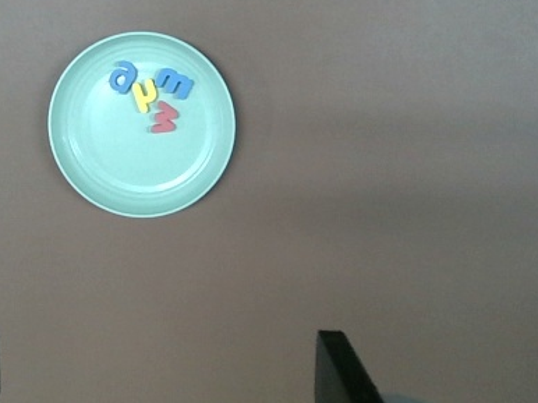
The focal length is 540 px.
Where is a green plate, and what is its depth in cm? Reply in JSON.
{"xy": [140, 163], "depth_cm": 60.1}
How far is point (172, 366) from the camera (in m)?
0.649
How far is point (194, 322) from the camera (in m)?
0.640
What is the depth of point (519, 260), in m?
0.631
